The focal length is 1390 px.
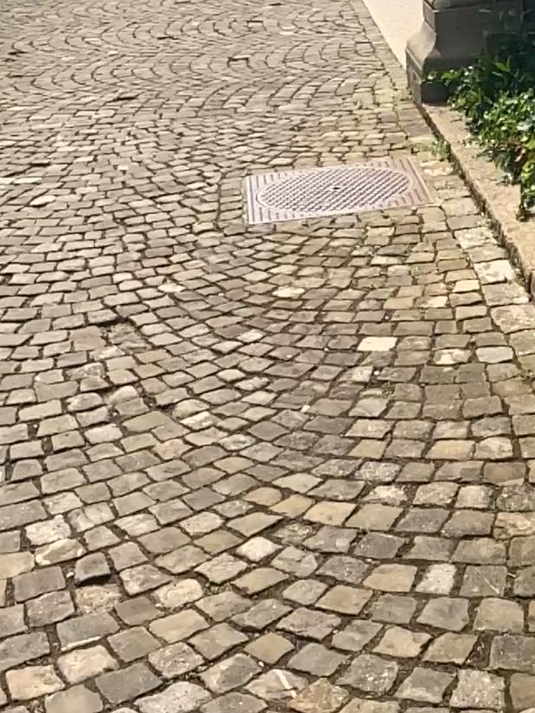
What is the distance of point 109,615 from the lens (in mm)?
2654

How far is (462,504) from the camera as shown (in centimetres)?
289

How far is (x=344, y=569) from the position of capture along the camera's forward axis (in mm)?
2712

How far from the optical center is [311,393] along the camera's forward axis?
11.5 ft

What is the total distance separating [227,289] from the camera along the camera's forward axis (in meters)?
4.32

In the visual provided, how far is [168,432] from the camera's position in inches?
133

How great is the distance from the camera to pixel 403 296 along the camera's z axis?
13.4ft

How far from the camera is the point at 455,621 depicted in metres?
2.50

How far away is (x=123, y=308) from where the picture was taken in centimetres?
425
